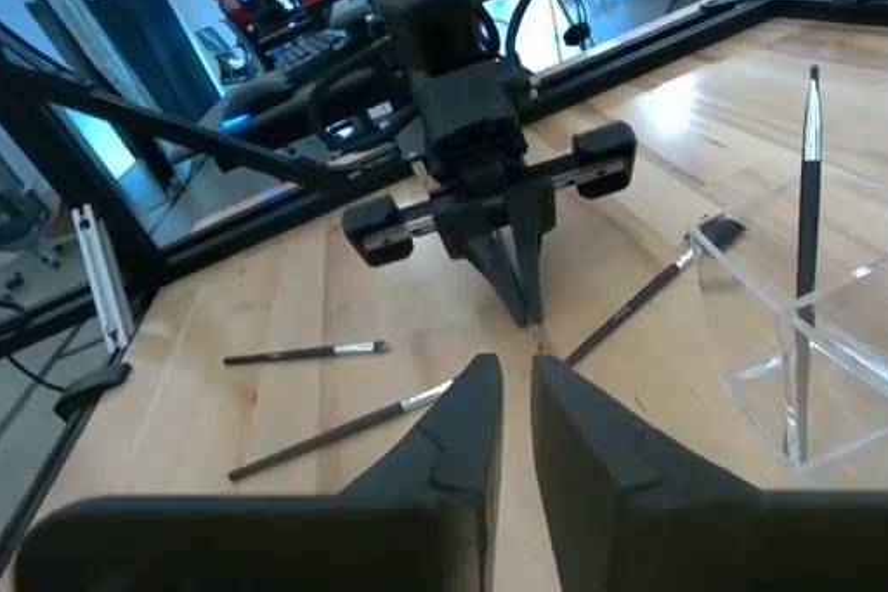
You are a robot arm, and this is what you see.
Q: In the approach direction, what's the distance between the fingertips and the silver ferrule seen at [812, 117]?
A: Approx. 4.6 inches.
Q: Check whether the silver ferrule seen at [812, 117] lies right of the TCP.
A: Yep.
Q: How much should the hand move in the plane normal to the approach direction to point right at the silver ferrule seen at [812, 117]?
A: Right 4.6 inches; up 1.6 inches.
